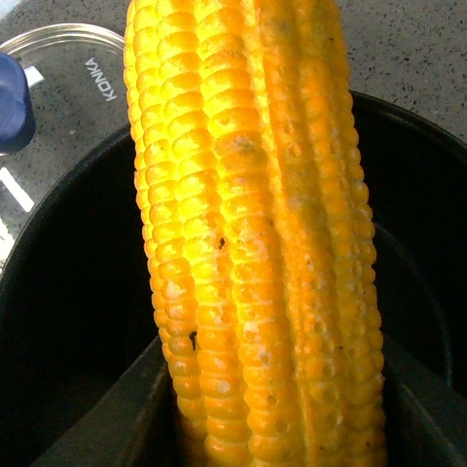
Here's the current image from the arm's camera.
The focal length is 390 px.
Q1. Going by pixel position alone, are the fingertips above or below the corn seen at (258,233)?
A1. below

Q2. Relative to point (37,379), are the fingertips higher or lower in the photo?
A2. higher

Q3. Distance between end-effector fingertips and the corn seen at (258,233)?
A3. 4.3 cm

